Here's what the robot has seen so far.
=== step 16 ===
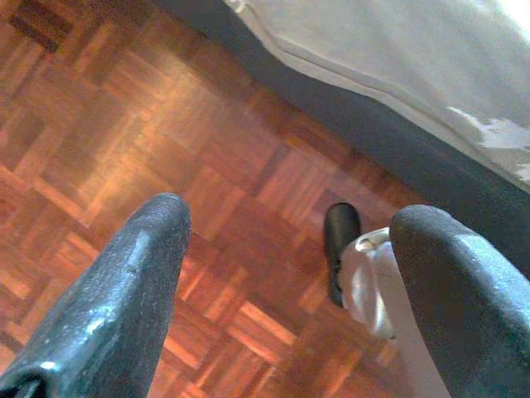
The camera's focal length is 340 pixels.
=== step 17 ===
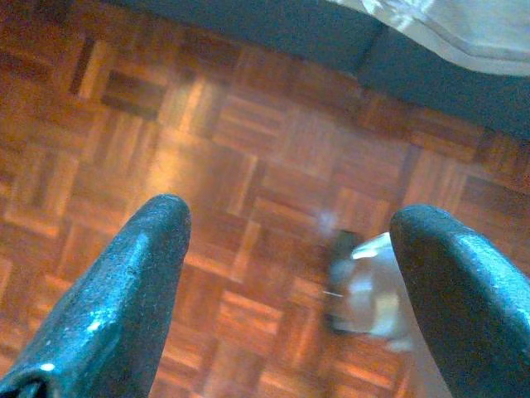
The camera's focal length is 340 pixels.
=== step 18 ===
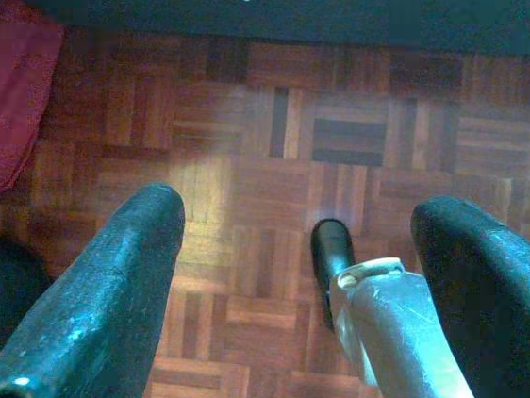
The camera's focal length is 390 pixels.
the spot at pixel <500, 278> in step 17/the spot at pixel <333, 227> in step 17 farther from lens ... the spot at pixel <333, 227> in step 17
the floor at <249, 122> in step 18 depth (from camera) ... 0.68m
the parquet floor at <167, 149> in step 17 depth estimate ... 0.69m
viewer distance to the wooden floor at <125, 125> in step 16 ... 0.70m
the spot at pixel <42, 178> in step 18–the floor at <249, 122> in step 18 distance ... 0.40m
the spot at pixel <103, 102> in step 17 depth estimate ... 0.70m
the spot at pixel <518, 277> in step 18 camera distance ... 0.06m
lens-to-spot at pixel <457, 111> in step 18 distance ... 0.66m
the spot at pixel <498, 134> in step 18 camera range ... 0.66m
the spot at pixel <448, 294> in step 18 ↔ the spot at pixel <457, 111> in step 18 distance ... 0.67m
